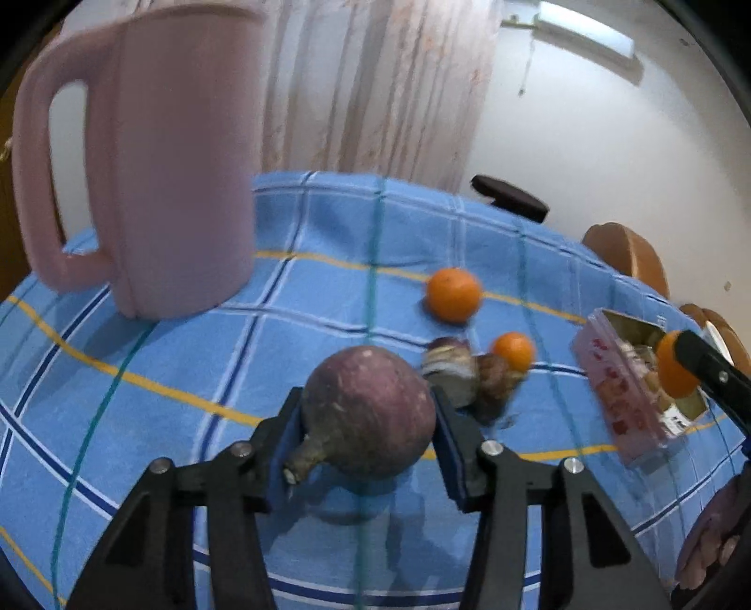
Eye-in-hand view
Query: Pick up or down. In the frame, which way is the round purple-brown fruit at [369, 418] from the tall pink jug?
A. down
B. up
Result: A
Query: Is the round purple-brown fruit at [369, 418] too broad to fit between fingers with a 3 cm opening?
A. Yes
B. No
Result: A
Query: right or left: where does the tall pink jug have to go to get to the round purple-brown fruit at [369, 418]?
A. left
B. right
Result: B
